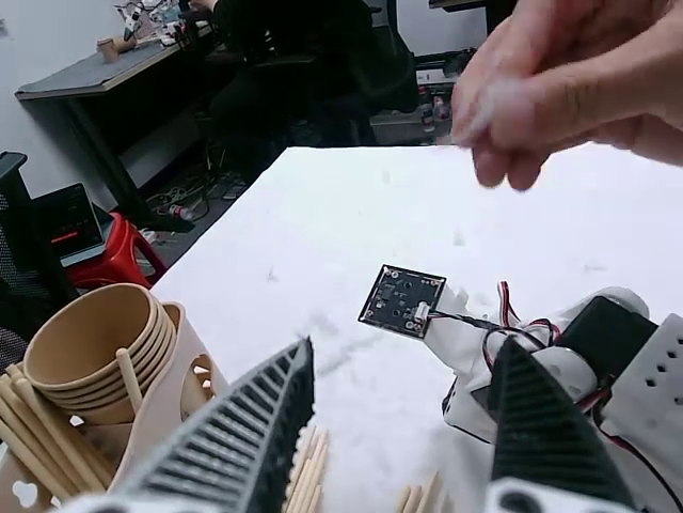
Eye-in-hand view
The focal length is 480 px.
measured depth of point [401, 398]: 379 mm
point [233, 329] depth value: 484 mm
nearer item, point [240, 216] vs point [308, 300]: point [308, 300]
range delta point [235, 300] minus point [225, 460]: 424 mm
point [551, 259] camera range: 452 mm
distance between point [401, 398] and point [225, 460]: 308 mm
